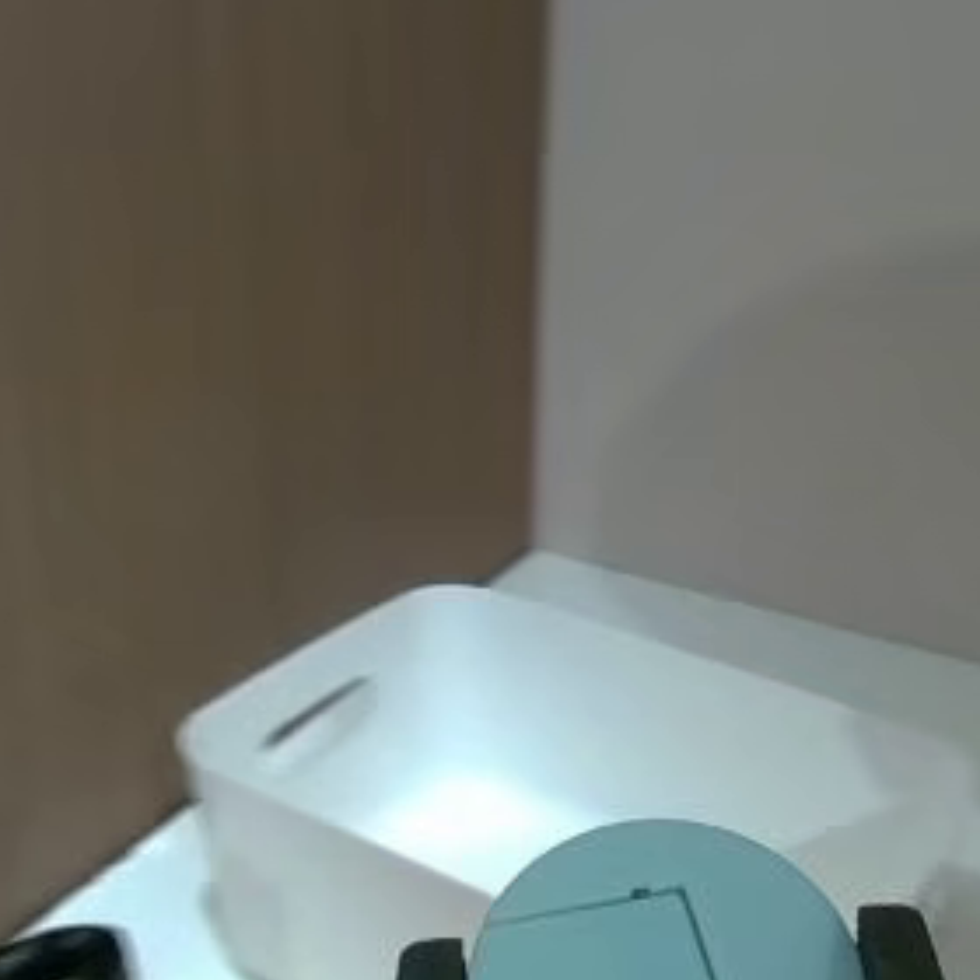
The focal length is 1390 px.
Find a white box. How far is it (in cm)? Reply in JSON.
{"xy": [449, 736], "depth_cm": 72.2}
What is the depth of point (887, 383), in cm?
84.7
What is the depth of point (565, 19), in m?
0.858
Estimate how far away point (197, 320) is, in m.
0.640
